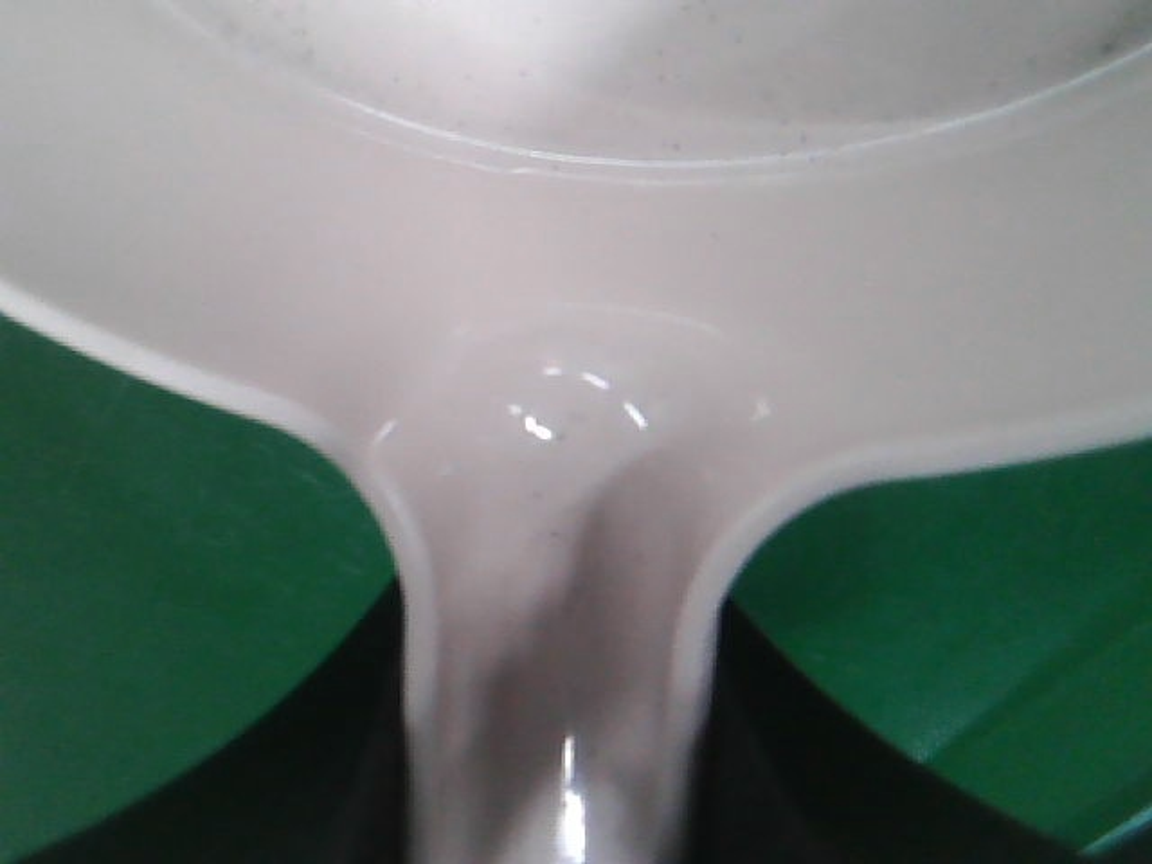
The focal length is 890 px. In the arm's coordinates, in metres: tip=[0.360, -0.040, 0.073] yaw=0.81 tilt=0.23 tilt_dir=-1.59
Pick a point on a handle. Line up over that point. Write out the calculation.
Handle: at (549, 684)
Going straight down, the gripper lands at: (551, 615)
Error right in the image ≈ 0.002 m
Error up in the image ≈ 0.011 m, after correcting for the viewing angle (in raw pixels, the point is below the landing spot)
Image right, in the arm's axes = (cos(yaw), sin(yaw)) = (cos(0.81), sin(0.81)) = (0.689, 0.724)
Image up, in the arm's axes = (-sin(yaw), cos(yaw)) = (-0.724, 0.689)
Move = error right × image right + error up × image up = 0.002 × (0.689, 0.724) + 0.011 × (-0.724, 0.689) = (-0.007, 0.009) m
Goal = tip + move = (0.360, -0.040) + (-0.007, 0.009) = (0.353, -0.031) m
Length of the move = √((-0.007)² + 0.009²) = 0.011 m
Lined up to begin with (within 0.02 m)? 0.011 < 0.02, so yes
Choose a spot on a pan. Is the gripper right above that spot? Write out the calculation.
Pan: at (576, 216)
Going straight down, the gripper lands at: (551, 615)
Error right in the image ≈ -0.003 m
Error up in the image ≈ 0.044 m
Image right, in the arm's axes = (cos(yaw), sin(yaw)) = (cos(0.81), sin(0.81)) = (0.689, 0.724)
Image up, in the arm's axes = (-sin(yaw), cos(yaw)) = (-0.724, 0.689)
Move = error right × image right + error up × image up = -0.003 × (0.689, 0.724) + 0.044 × (-0.724, 0.689) = (-0.034, 0.028) m
Goal = tip + move = (0.360, -0.040) + (-0.034, 0.028) = (0.326, -0.012) m
Length of the move = √((-0.034)² + 0.028²) = 0.044 m
Lined up (within 0.02 m)? 0.044 ≥ 0.02, so no
